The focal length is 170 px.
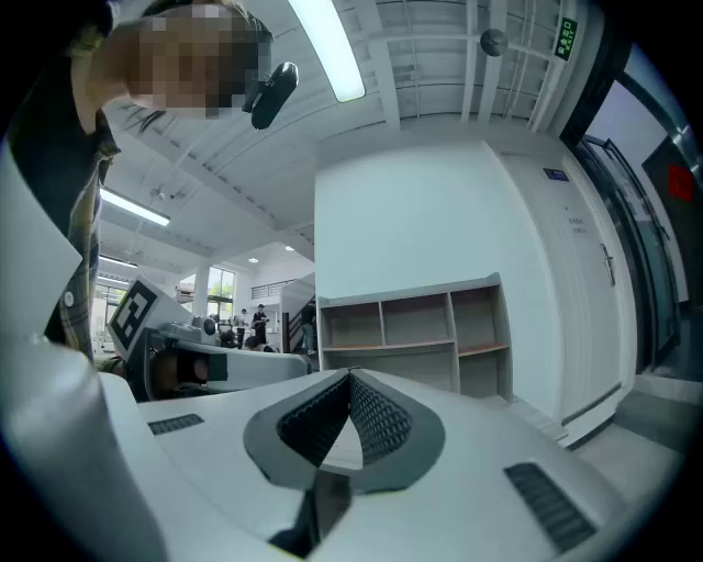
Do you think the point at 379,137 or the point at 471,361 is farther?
the point at 379,137

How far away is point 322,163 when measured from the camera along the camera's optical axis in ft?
4.239

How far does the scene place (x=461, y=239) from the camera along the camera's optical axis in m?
0.833

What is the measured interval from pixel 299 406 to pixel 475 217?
1.190 m

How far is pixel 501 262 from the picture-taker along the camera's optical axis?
0.739 meters

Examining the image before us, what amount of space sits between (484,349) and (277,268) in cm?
498.7

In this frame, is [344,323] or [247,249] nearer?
[344,323]

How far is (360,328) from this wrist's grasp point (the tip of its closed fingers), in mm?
814

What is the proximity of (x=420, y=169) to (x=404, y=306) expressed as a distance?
3.263 feet

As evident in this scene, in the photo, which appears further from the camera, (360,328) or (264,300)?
(264,300)

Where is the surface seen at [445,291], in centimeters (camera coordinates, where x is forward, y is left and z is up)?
(67.6, -41.8, -2.7)

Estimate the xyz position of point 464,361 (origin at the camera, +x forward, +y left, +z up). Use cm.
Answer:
(68.6, -56.1, -38.0)

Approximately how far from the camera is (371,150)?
1166mm

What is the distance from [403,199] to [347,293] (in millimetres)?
720

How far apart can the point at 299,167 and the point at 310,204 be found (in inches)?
26.94

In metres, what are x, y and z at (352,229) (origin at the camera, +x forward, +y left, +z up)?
(1.043, -0.004, 0.363)

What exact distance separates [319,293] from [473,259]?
0.934 metres

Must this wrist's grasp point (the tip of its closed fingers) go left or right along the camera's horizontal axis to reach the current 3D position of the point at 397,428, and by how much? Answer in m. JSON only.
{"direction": "right", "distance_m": 0.028}

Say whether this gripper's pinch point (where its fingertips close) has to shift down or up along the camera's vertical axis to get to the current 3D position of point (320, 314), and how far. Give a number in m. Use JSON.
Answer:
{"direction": "down", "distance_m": 0.101}

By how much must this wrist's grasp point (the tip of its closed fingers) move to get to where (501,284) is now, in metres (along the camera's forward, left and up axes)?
(0.489, -0.686, 0.056)

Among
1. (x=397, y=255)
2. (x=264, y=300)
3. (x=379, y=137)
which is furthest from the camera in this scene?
(x=264, y=300)

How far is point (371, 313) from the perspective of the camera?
0.893 m

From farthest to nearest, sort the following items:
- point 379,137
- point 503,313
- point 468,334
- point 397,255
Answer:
1. point 379,137
2. point 397,255
3. point 468,334
4. point 503,313

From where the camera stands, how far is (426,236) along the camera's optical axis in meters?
0.898

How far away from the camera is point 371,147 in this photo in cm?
117.5

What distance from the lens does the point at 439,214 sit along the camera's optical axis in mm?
899

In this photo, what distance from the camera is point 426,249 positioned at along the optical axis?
2.896 feet
